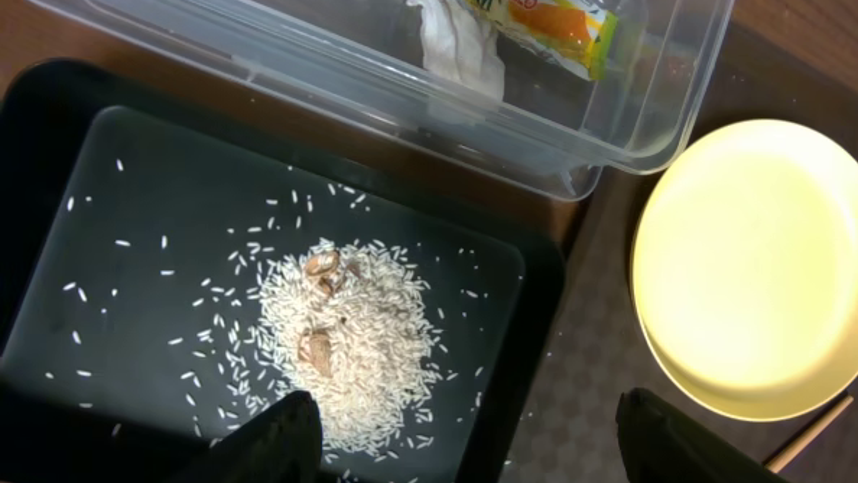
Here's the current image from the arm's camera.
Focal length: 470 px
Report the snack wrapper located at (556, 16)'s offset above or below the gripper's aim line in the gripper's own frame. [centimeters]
7.3 cm up
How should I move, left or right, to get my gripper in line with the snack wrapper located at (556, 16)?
right
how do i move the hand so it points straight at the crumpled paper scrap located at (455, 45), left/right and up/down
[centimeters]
0.5 cm left, 6.0 cm up
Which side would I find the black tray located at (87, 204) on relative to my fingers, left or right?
left
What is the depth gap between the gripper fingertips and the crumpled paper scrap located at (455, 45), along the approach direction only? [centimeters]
19.0 cm
